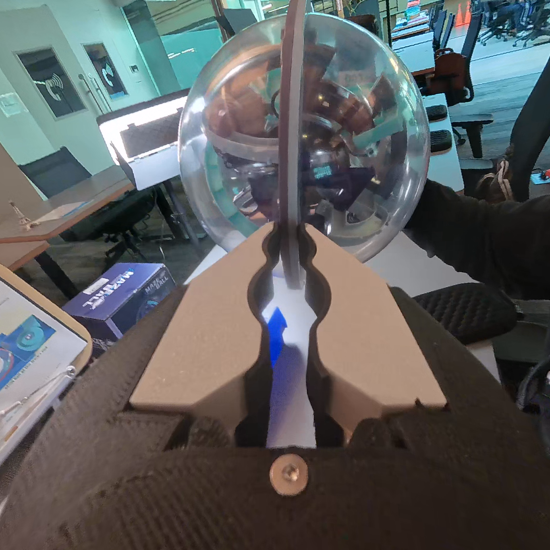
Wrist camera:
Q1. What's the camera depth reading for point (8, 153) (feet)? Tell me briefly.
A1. Looks like 14 feet.

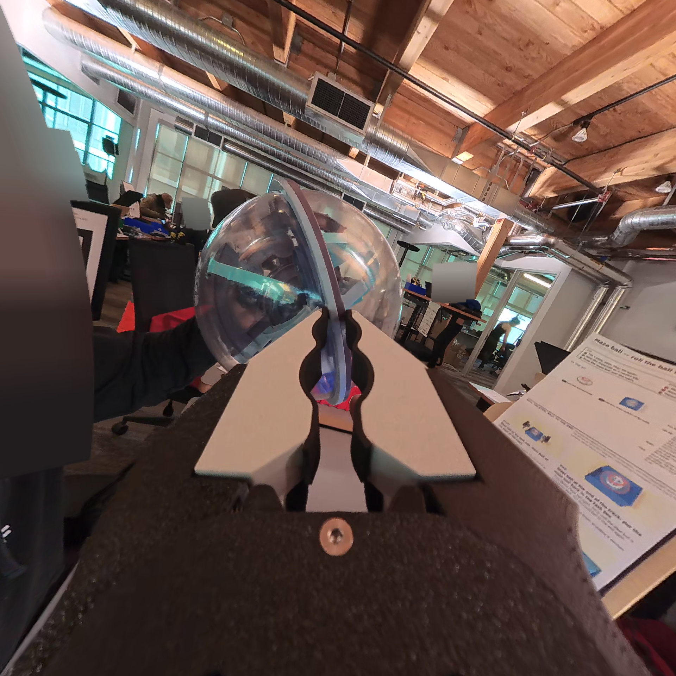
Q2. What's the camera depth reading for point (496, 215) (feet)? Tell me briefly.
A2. Looks like 13 feet.

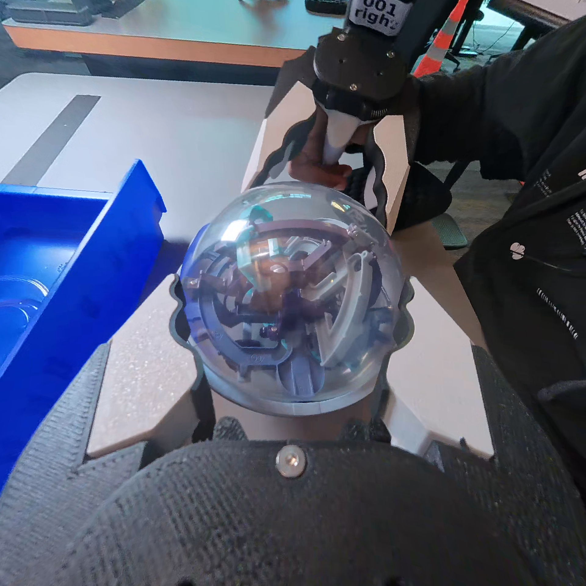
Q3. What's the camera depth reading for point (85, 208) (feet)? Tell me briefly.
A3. Looks like 1 foot.

